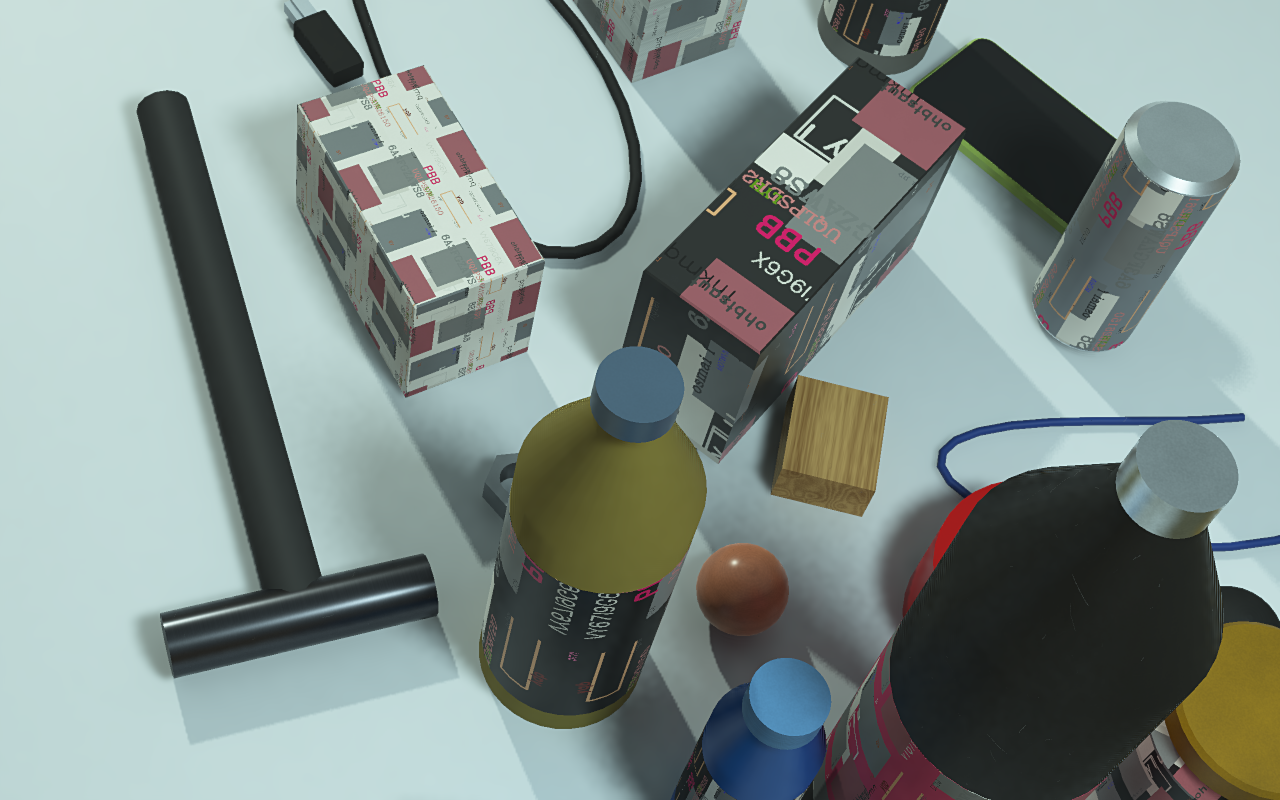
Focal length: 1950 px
camera proximity the spot at pixel 973,220 vs the bottle near 762,738:
the bottle near 762,738
distance the bottle near 762,738 to the ball near 742,589:
0.126 metres
the plug near 324,43 depth value:
0.969 metres
the box near 416,229 or the spot at pixel 1230,784 in front:
the spot at pixel 1230,784
the ball near 742,589 depth estimate:
0.817 metres
